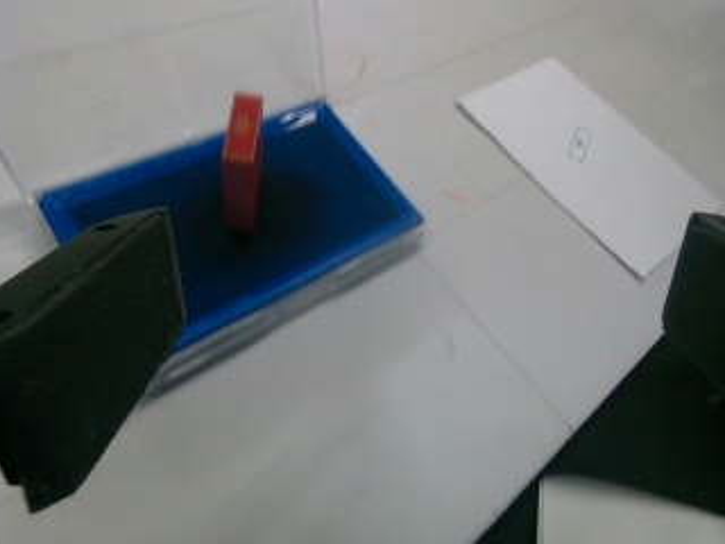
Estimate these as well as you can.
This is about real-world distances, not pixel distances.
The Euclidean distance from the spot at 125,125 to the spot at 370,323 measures 14.3 centimetres.
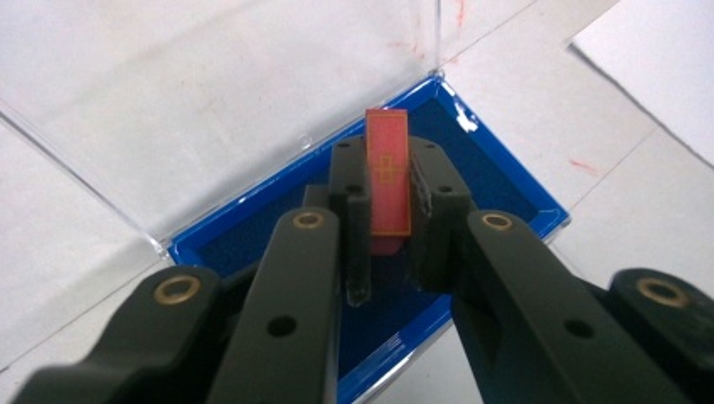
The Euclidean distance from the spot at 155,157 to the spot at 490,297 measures 15.0 centimetres.
